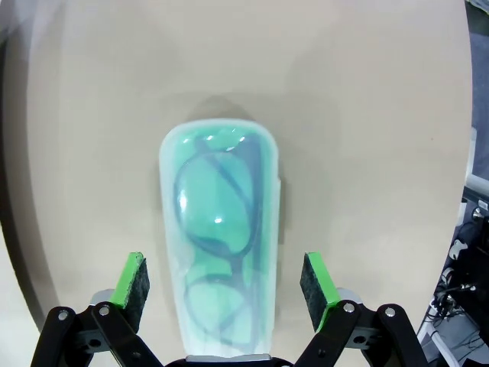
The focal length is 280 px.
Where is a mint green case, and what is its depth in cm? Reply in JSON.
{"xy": [218, 230], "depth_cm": 14.9}
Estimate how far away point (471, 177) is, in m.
0.941
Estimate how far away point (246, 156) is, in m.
0.142
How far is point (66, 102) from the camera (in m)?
0.149
